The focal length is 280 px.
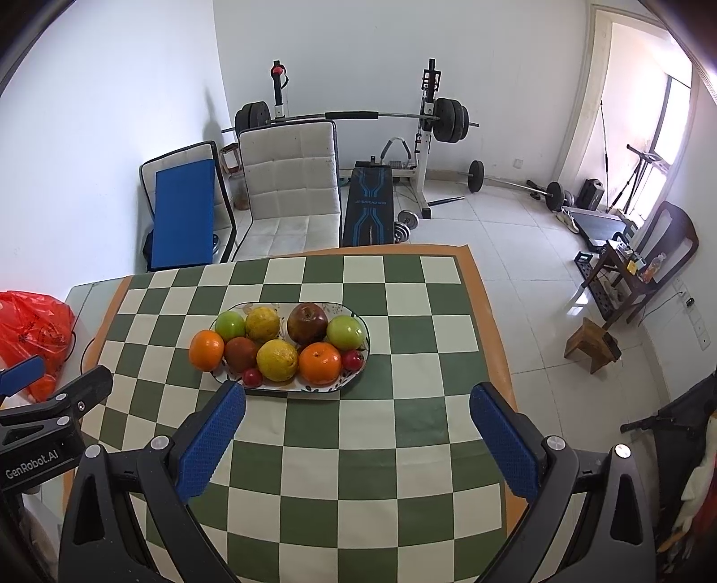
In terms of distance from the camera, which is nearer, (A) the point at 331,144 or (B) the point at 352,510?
(B) the point at 352,510

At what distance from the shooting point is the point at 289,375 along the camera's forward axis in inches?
14.61

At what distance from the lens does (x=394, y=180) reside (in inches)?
82.57

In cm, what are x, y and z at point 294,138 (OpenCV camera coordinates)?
(-23.6, -63.0, 89.9)

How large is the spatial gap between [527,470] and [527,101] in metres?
2.570

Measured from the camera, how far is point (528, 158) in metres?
1.905

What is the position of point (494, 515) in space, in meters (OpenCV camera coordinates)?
(0.194, 0.299, 0.268)

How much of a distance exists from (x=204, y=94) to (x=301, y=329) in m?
1.871

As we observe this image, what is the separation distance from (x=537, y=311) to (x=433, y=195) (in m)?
1.209

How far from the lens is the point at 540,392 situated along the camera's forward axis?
1.067 metres

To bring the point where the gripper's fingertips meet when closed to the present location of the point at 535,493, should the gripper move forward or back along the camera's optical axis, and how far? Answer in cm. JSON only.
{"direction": "back", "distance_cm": 7.6}

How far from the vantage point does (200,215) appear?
91.0cm

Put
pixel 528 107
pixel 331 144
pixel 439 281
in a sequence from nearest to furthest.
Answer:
pixel 439 281 < pixel 331 144 < pixel 528 107

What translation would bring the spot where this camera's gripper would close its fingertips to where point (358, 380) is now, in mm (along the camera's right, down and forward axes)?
(2, 79, 276)

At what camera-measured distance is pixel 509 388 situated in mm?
384

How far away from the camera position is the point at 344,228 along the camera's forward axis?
153.9 centimetres

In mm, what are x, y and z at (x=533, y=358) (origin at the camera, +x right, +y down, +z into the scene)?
(896, 278, 1174)

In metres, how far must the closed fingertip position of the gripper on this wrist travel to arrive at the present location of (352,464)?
0.271

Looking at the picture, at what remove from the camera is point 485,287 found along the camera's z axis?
4.747 ft

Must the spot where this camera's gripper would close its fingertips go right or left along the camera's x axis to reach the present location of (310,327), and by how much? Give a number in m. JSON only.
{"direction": "left", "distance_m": 0.068}

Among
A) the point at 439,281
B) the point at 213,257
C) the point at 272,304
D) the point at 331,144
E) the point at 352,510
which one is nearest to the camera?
the point at 352,510

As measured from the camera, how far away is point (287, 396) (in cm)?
39.0

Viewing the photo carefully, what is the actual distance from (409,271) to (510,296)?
1.162 metres

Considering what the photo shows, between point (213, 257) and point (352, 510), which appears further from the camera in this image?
point (213, 257)

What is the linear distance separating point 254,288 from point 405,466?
1.352 feet

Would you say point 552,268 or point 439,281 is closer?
point 439,281

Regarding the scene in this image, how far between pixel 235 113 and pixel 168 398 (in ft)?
7.082
